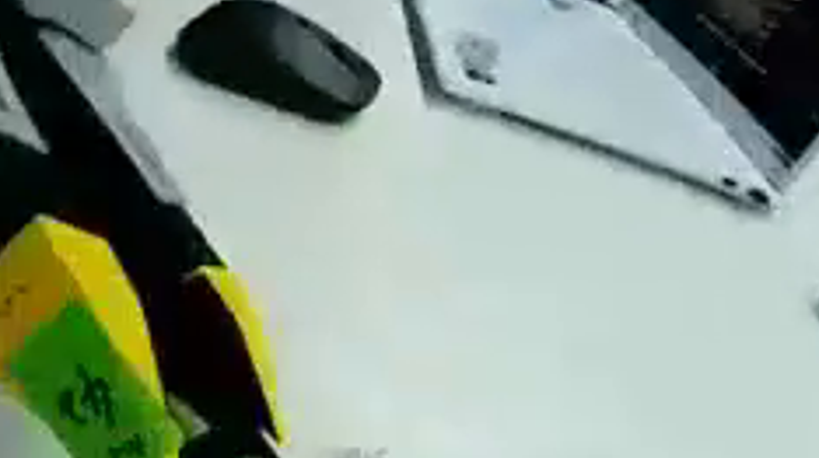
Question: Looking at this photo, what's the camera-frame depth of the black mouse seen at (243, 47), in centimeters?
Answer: 32.6cm

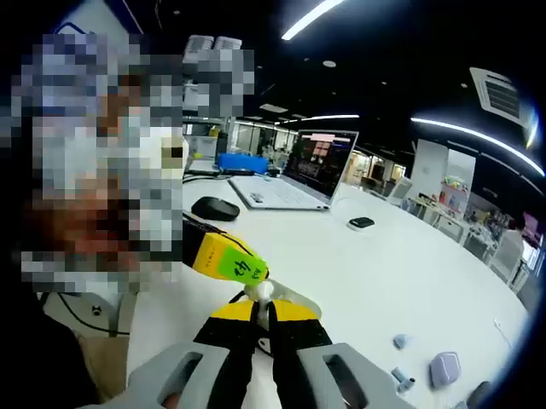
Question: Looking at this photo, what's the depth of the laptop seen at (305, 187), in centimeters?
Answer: 62.5cm

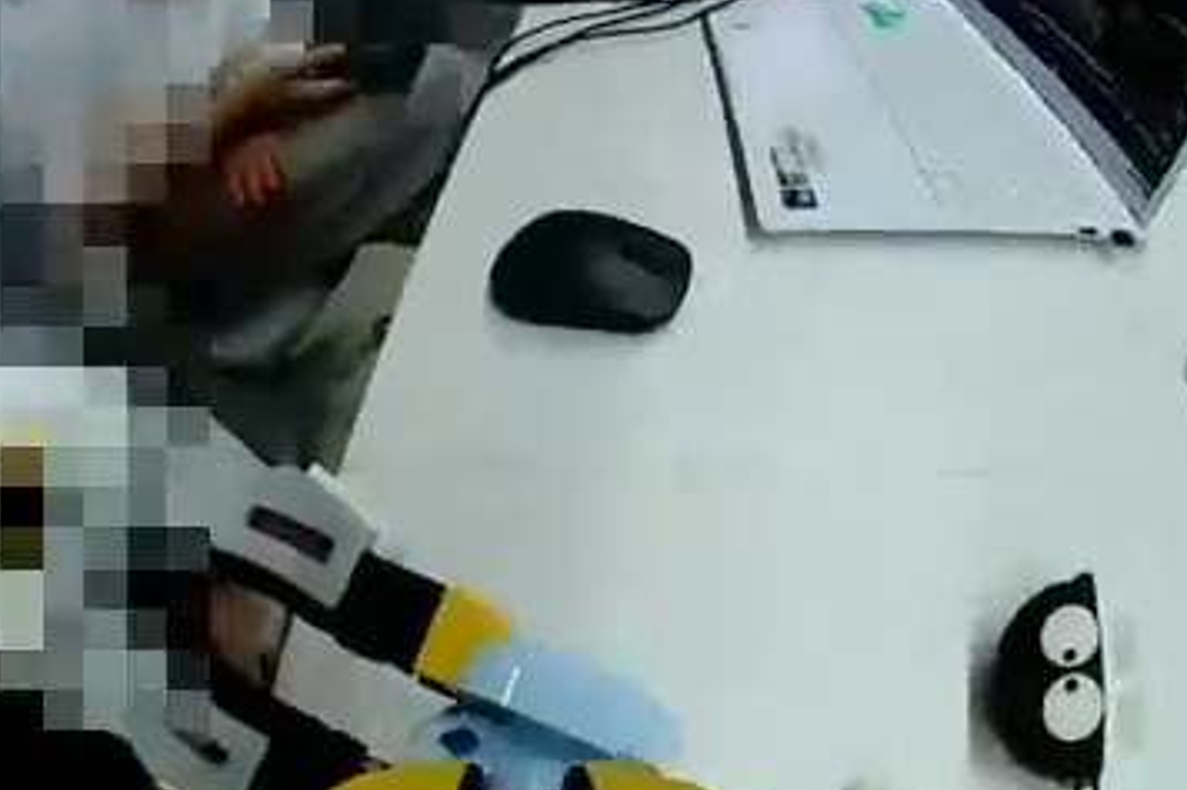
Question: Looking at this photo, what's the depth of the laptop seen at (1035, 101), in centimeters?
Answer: 36.0cm

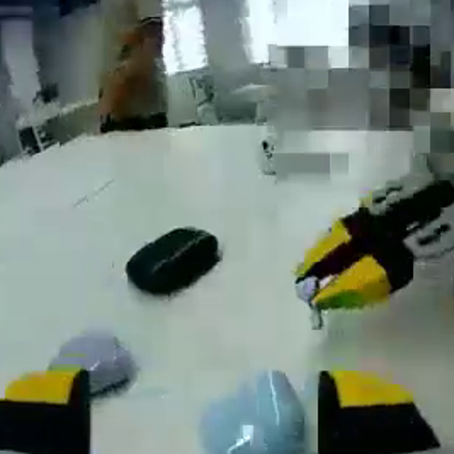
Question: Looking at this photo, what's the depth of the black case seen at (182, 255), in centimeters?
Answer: 29.1cm

